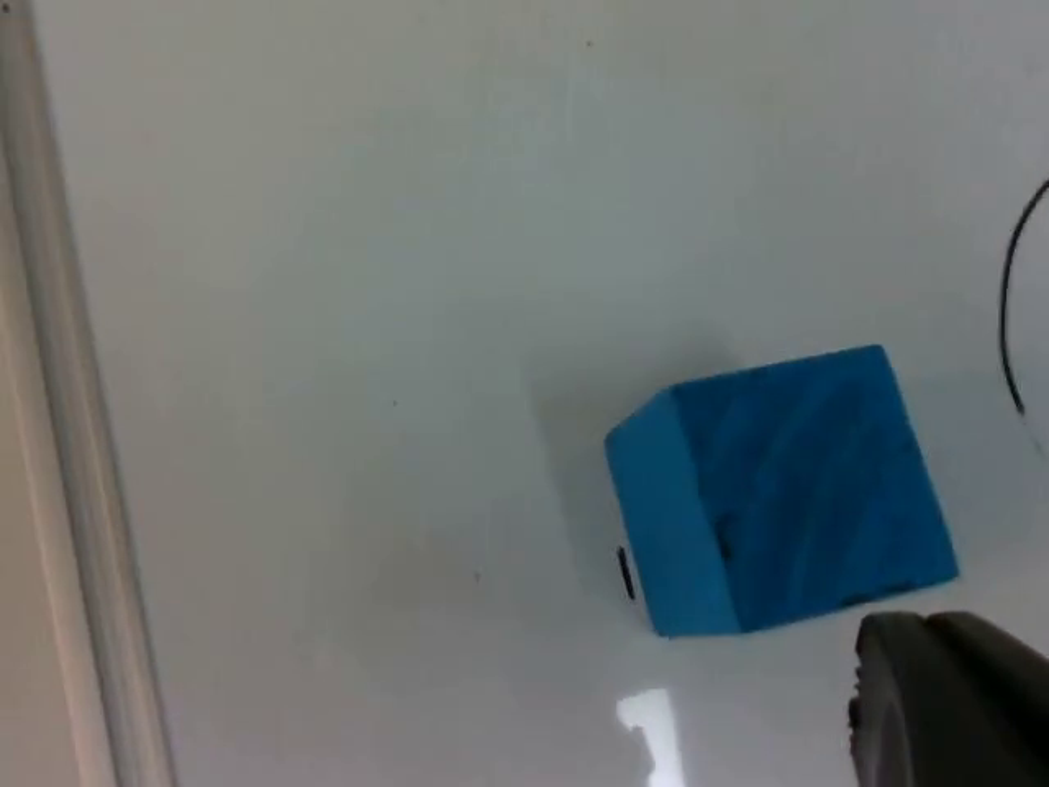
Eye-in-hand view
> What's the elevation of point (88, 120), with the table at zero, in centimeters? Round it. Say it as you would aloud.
zero centimetres
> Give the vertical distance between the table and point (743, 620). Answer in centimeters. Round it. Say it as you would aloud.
five centimetres
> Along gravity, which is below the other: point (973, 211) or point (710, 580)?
point (973, 211)
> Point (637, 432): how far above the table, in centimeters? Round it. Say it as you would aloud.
three centimetres
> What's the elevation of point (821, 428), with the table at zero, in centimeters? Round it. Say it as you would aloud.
five centimetres
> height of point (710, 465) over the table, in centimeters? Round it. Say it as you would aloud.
five centimetres
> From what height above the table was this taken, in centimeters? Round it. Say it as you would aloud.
twenty-four centimetres
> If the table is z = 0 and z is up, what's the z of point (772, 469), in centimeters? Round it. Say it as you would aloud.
five centimetres
